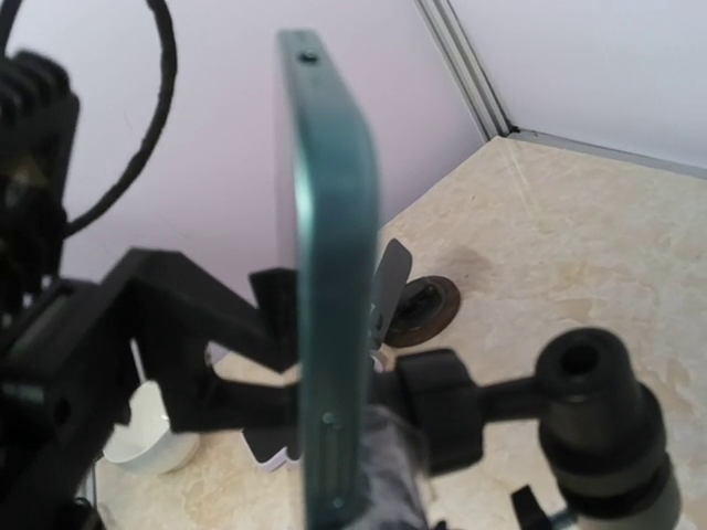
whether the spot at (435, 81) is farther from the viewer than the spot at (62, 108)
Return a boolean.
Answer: True
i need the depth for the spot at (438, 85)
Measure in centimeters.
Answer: 77.1 cm.
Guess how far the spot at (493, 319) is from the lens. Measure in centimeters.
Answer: 50.3 cm.
